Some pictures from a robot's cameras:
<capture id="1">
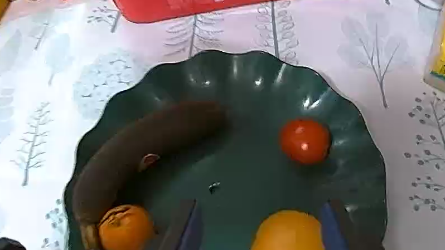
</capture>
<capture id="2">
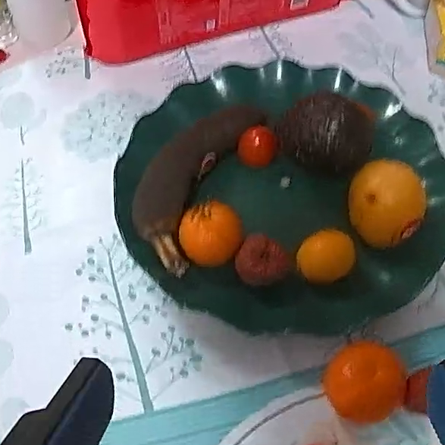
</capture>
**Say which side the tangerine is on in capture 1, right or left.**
left

